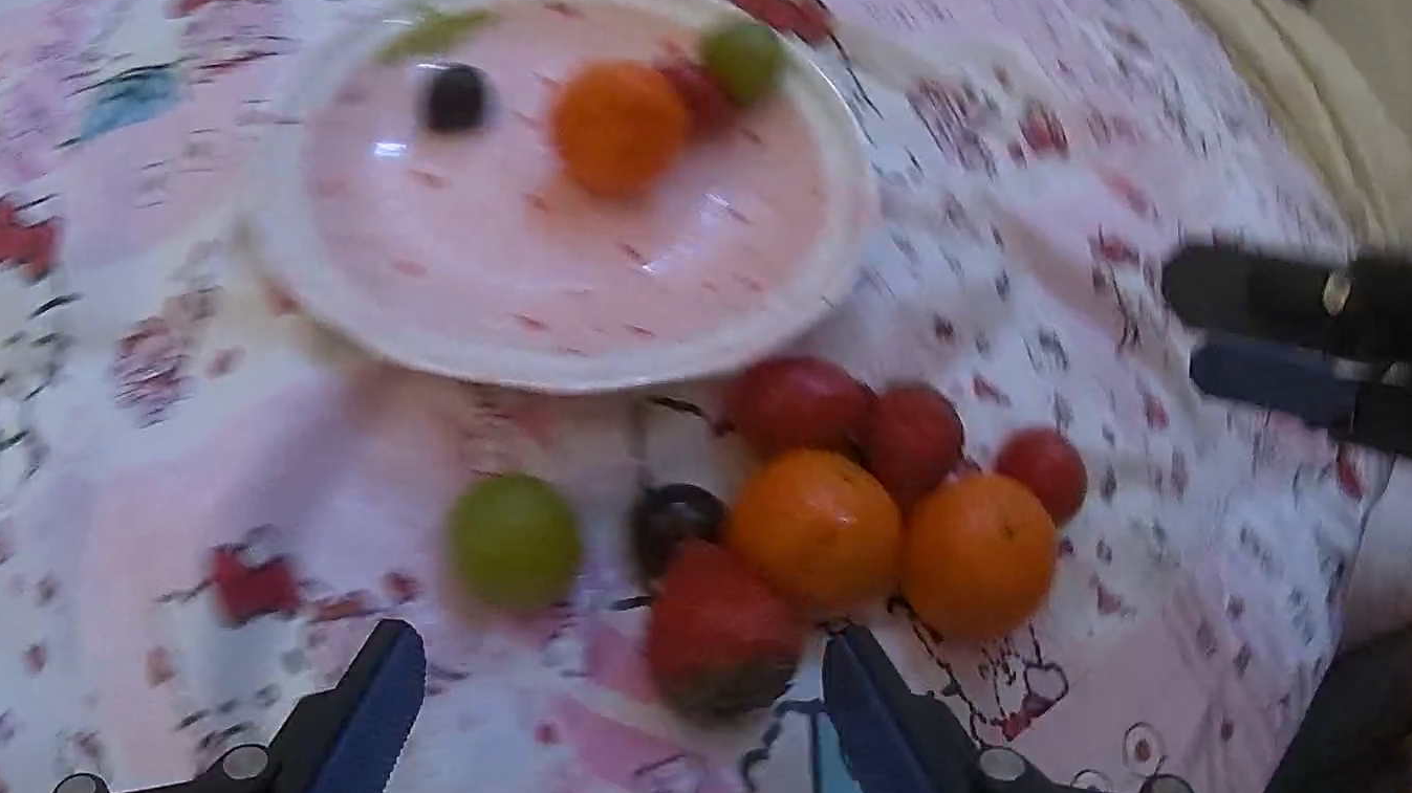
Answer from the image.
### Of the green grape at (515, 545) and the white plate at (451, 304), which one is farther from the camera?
white plate

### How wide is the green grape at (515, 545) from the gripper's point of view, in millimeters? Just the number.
29

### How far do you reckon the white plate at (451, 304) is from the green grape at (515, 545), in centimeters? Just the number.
7.5

